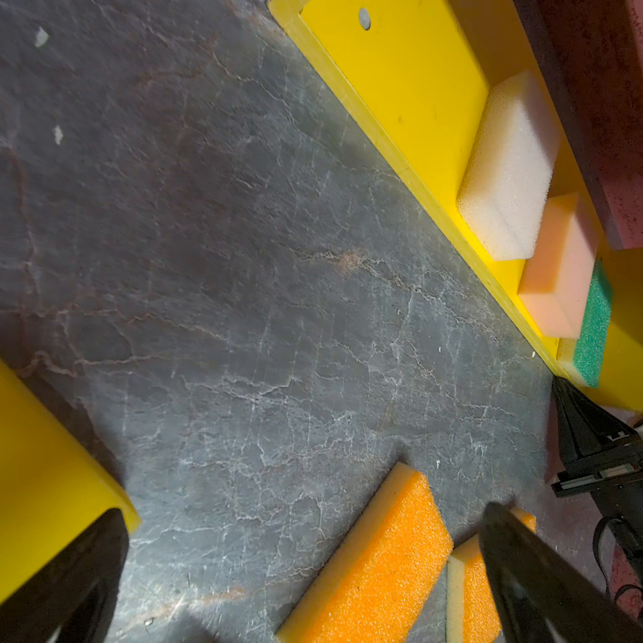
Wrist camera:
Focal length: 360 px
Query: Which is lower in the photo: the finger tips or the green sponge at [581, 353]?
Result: the finger tips
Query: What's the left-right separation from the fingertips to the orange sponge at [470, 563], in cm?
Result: 12.8cm to the right
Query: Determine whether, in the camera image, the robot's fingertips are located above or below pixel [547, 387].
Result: below
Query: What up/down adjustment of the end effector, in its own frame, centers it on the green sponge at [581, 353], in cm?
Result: 10.6cm down
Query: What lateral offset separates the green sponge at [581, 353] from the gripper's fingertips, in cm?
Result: 28.5cm to the right
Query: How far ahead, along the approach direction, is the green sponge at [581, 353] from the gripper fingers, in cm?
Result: around 24.8cm
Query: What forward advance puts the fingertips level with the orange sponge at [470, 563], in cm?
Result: around 10.4cm
